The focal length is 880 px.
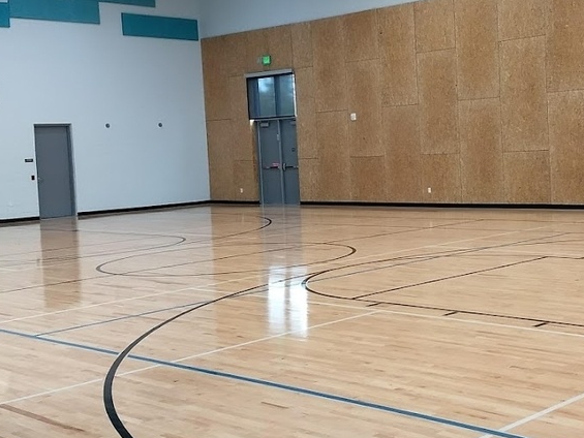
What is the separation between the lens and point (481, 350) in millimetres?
6218

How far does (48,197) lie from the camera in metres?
24.4

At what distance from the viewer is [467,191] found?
19.9 metres

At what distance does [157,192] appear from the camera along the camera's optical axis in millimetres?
26438

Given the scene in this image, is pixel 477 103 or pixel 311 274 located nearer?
pixel 311 274

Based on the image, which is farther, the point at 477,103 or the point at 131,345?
the point at 477,103

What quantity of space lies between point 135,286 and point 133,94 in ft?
52.1

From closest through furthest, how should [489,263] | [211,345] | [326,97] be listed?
[211,345] < [489,263] < [326,97]

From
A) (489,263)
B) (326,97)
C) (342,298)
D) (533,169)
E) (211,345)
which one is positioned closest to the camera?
(211,345)

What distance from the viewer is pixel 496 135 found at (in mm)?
19093

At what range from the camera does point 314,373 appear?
5946 millimetres

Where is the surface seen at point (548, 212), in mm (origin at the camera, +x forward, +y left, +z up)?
(17712, -5272, 130)

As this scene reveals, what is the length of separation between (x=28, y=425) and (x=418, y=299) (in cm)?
419

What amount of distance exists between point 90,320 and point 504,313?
3845mm

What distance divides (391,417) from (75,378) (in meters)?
2.49

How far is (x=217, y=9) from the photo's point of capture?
26.3 meters

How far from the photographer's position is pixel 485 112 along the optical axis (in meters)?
19.2

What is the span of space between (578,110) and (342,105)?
7011 millimetres

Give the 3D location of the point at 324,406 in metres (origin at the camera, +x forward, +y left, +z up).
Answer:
(5.18, -0.19, -1.09)

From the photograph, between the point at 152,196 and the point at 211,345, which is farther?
the point at 152,196

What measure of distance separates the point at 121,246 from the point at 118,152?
10.2m

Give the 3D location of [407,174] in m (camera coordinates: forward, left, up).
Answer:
(21.26, -2.82, 1.09)

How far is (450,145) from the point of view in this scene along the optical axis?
20.2 meters
